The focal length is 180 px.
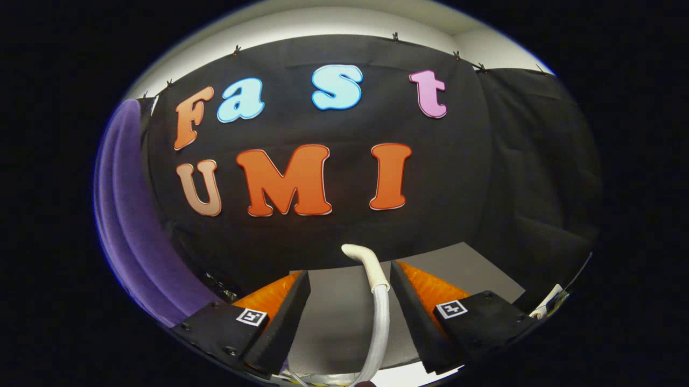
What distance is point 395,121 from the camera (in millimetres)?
626

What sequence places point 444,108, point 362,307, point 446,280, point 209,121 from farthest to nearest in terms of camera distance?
point 444,108 > point 209,121 > point 446,280 > point 362,307

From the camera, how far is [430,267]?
1.331 ft

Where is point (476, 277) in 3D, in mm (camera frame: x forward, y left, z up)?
(336, -346, -238)

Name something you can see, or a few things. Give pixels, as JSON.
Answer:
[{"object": "pale ceiling", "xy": [409, 7]}, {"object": "purple curtain", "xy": [126, 215]}]

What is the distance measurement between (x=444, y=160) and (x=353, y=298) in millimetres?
744

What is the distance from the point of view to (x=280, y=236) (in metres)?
0.720

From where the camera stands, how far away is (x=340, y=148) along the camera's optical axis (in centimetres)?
63.4

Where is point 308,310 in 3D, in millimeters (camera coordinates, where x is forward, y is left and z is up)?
(282, 80, -253)

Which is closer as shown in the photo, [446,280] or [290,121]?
[446,280]

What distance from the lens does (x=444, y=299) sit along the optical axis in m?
0.081

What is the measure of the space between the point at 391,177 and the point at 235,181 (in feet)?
2.113

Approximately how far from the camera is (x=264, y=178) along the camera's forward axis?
625mm

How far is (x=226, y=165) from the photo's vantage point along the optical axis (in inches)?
22.80

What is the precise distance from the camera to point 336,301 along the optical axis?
31.1 centimetres

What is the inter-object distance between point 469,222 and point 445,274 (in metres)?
0.701

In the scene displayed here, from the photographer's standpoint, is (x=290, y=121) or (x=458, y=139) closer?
(x=290, y=121)

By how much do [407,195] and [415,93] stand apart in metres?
0.539
